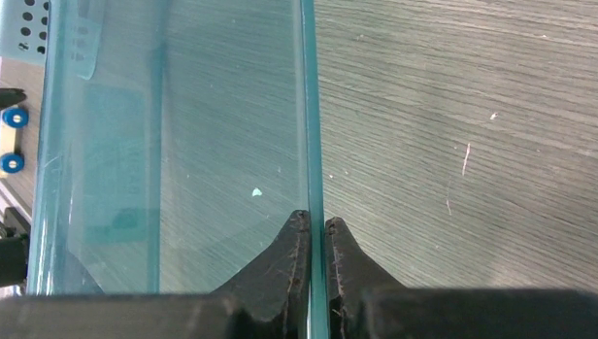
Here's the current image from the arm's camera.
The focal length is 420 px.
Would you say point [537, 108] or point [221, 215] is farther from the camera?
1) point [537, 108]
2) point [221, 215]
2
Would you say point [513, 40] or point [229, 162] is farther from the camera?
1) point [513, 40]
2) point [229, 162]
2
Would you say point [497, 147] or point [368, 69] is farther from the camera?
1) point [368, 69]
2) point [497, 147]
1
